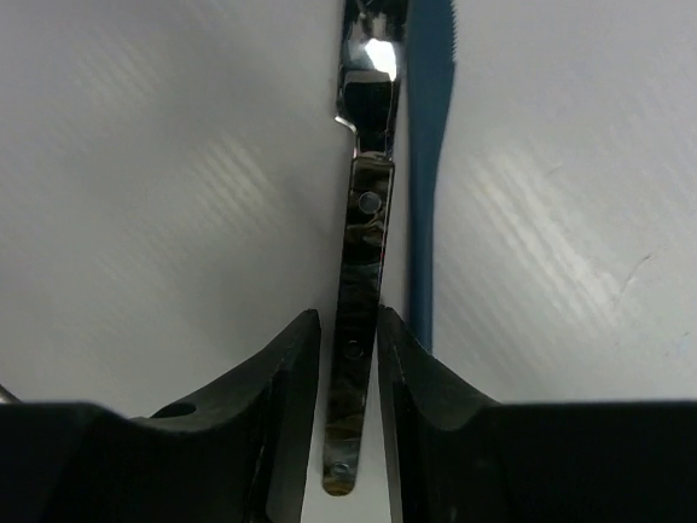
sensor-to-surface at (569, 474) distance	3.1 centimetres
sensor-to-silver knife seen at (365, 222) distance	13.9 centimetres
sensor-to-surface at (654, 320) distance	15.2 centimetres
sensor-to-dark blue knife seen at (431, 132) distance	13.4 centimetres
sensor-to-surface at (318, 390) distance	16.2 centimetres
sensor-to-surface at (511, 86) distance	13.0 centimetres
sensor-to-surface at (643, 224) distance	14.2 centimetres
